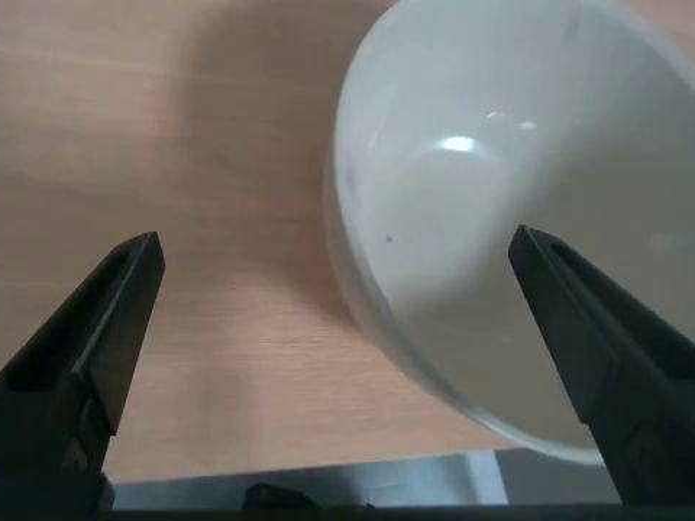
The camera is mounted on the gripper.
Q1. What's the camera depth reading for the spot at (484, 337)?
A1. Approximately 21.1 cm

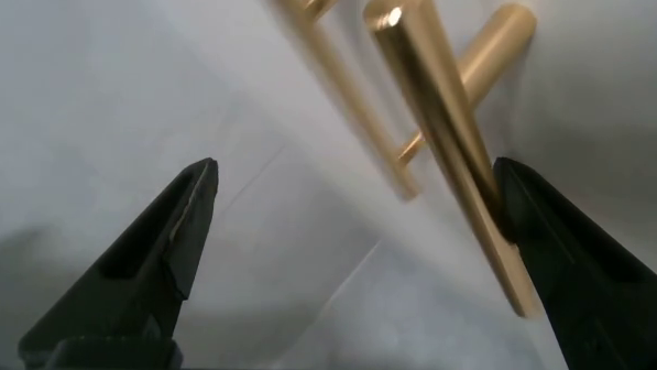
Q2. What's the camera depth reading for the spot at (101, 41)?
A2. Approximately 43.3 cm

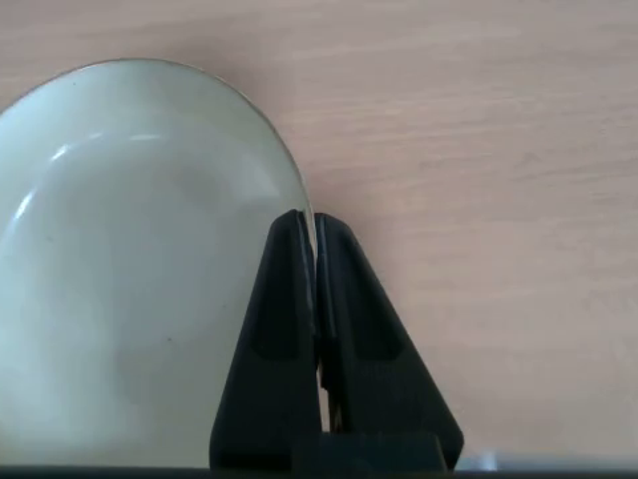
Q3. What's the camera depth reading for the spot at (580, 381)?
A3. Approximately 18.7 cm

